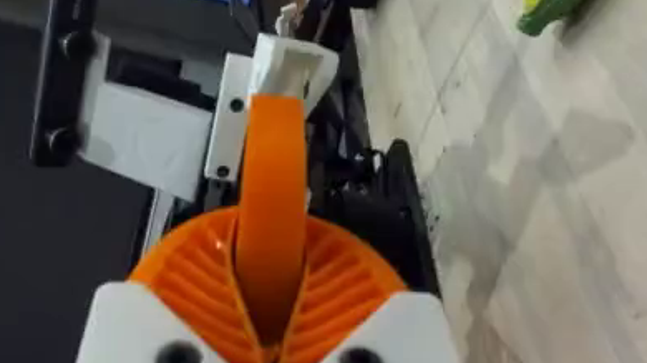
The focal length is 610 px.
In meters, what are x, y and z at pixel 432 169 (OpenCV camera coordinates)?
(0.091, -0.010, 0.532)

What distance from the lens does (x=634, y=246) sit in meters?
0.305

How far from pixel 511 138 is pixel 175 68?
329.4cm

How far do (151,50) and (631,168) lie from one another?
3785 millimetres

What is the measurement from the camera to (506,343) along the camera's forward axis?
38.2cm

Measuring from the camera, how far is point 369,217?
51.1 cm

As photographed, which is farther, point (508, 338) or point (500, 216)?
point (500, 216)

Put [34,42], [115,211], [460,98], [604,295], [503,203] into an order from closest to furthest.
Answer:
1. [604,295]
2. [503,203]
3. [460,98]
4. [115,211]
5. [34,42]

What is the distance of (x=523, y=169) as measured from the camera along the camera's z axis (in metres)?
0.404

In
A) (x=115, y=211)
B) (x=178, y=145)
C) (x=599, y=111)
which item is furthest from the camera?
(x=115, y=211)

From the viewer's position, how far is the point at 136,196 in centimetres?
291.9

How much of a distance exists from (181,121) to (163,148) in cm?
2.1

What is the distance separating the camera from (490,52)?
1.576 ft

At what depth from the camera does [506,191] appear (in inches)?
16.44

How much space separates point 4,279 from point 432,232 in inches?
96.19

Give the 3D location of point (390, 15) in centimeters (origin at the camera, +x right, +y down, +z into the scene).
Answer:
(7.7, -19.5, 72.9)

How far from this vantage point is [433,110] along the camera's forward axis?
0.554 metres

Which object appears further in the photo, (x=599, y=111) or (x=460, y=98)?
(x=460, y=98)

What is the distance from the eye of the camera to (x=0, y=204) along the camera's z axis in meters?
2.645

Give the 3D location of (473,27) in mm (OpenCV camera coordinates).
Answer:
(120, -126, 514)

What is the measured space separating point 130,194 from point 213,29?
1.319 meters

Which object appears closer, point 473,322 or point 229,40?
point 473,322

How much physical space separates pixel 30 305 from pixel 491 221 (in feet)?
8.017
